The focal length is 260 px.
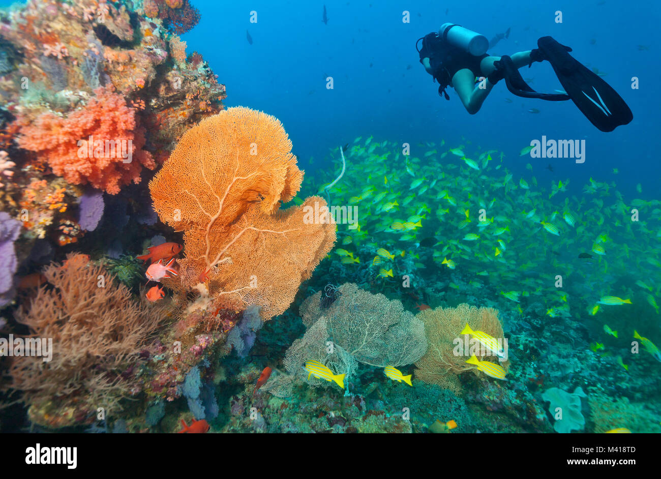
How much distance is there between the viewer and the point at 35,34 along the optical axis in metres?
3.72

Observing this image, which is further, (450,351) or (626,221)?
(626,221)

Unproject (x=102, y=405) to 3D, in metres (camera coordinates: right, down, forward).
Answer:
(-2.42, 1.76, 2.78)

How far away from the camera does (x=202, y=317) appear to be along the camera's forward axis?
3.50m

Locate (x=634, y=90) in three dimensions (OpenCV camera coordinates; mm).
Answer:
(80535, -39560, 69562)

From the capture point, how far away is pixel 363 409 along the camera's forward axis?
12.8 feet

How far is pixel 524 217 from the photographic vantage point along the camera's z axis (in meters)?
11.7

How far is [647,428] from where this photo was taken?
14.6ft

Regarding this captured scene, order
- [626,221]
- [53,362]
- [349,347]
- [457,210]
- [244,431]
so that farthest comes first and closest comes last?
1. [626,221]
2. [457,210]
3. [349,347]
4. [244,431]
5. [53,362]

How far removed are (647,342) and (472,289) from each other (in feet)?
12.3

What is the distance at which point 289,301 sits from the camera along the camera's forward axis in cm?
404

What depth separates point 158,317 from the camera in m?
3.55

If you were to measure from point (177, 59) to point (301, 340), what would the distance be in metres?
5.48

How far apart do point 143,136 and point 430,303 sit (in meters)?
7.16

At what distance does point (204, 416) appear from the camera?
3.35 metres

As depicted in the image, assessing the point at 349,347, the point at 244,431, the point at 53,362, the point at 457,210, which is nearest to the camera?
the point at 53,362

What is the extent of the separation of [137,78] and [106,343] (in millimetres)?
3757

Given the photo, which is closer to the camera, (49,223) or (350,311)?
(49,223)

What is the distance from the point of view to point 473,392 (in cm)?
480

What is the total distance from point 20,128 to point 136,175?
43.7 inches

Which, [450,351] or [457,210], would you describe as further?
[457,210]

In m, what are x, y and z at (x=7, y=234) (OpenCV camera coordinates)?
(-3.28, -0.05, 2.66)

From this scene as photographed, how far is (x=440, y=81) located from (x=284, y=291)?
530 cm
